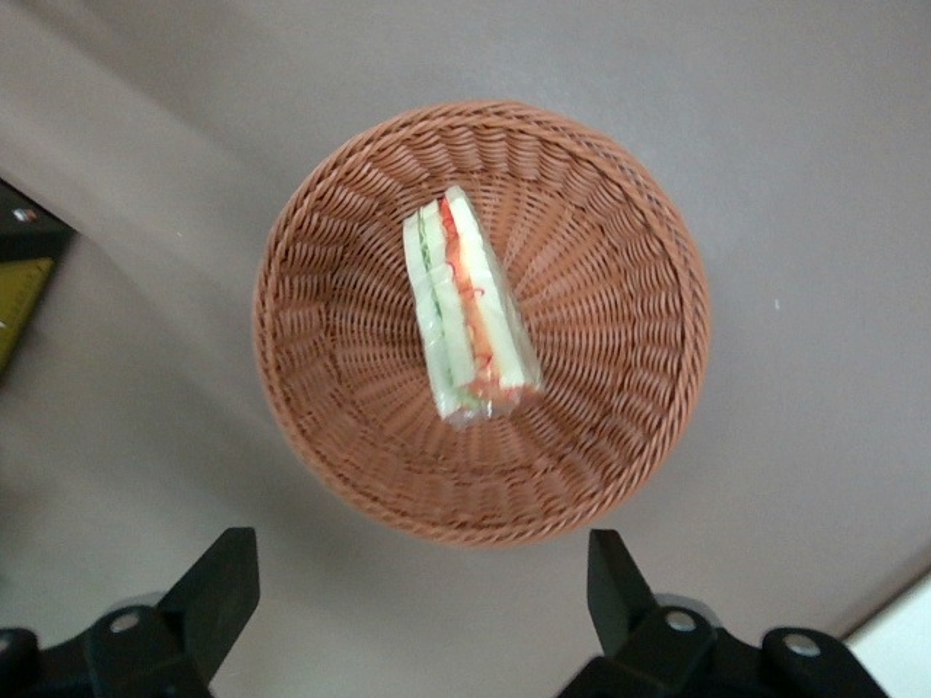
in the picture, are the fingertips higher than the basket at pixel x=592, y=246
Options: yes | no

no

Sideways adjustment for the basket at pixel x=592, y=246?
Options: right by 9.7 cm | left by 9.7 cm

right by 9.7 cm

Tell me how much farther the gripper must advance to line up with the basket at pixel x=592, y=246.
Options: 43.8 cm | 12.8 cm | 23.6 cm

23.6 cm

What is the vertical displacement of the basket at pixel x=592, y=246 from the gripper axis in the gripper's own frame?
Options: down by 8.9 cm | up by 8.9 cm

up by 8.9 cm

